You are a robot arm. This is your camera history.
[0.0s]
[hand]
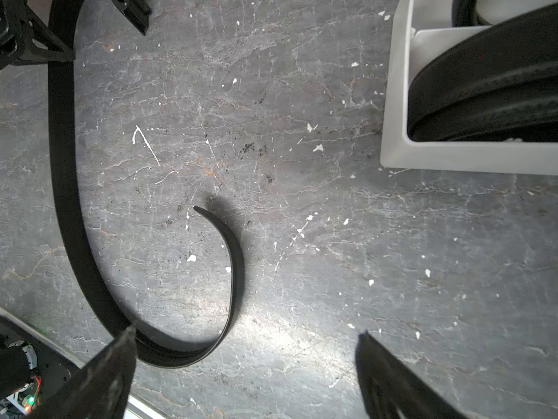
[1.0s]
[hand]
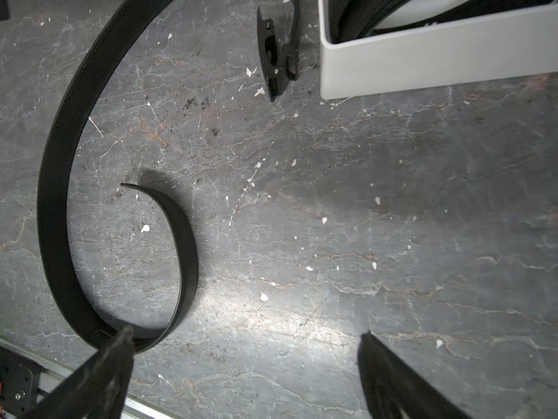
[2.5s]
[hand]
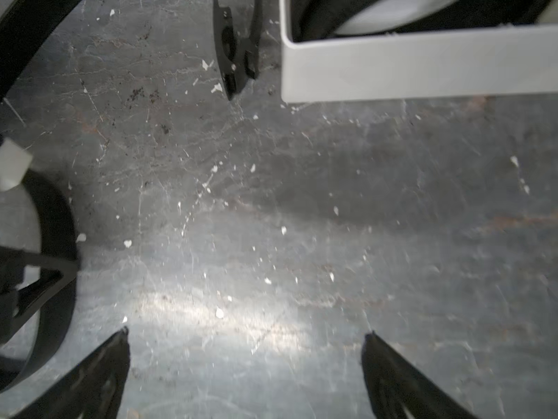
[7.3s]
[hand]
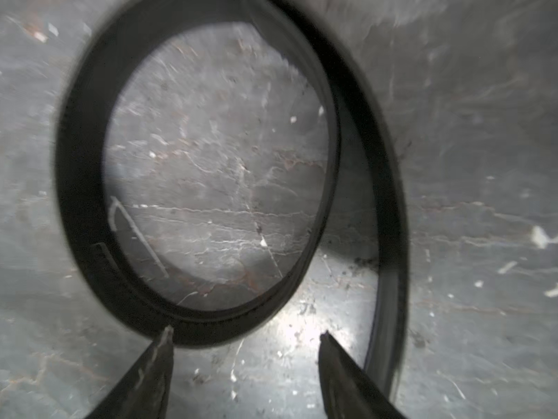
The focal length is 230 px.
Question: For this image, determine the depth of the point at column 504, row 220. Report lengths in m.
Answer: ~0.124 m

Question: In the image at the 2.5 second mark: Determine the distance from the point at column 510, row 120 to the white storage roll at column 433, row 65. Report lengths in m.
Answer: ~0.100 m

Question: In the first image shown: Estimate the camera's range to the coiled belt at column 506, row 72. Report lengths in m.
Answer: ~0.140 m

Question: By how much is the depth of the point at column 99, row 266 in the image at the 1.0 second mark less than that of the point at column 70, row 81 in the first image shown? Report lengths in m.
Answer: 0.065 m

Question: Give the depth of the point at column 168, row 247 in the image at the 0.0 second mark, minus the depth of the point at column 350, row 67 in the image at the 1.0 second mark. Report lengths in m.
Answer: 0.110 m

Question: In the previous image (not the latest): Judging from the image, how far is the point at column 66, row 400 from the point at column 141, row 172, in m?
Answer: ~0.208 m

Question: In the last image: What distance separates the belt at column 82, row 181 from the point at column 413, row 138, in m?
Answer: ~0.209 m

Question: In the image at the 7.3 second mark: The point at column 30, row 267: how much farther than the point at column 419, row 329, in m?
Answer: ~0.052 m

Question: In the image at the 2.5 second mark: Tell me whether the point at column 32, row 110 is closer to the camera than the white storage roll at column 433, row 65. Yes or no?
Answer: No

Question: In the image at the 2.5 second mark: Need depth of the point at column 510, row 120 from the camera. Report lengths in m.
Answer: ~0.230 m

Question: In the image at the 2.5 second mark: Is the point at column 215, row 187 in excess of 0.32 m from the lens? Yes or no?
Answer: No

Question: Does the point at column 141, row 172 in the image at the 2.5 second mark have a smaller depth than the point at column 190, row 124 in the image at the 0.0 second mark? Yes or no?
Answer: Yes

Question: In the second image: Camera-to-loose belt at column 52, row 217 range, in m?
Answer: ~0.275 m

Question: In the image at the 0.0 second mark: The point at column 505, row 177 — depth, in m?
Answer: ~0.243 m

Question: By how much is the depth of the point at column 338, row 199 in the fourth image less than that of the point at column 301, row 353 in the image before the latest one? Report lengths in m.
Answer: 0.090 m

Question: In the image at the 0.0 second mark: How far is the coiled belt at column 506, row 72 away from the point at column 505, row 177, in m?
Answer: ~0.140 m

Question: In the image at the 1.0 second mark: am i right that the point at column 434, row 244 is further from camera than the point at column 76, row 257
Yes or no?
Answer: No

